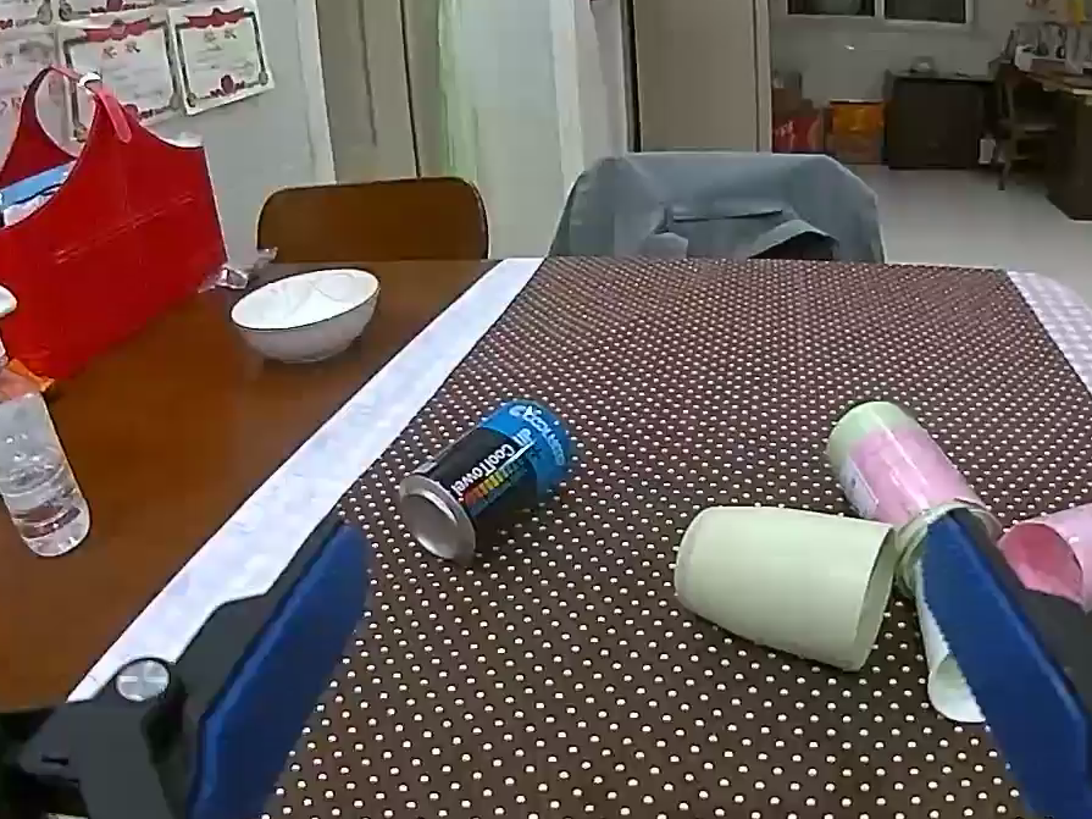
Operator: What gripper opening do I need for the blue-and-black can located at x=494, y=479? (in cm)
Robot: 6 centimetres
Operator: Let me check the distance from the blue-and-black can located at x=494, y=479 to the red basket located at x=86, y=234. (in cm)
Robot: approx 70 centimetres
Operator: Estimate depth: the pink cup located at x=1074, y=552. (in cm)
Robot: It's 34 centimetres away.
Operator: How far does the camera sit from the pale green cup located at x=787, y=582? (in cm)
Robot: About 34 centimetres.
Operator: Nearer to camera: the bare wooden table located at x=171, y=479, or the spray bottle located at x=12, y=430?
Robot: Should be the spray bottle.
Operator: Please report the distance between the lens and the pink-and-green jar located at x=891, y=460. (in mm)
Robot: Roughly 423 millimetres from the viewpoint.
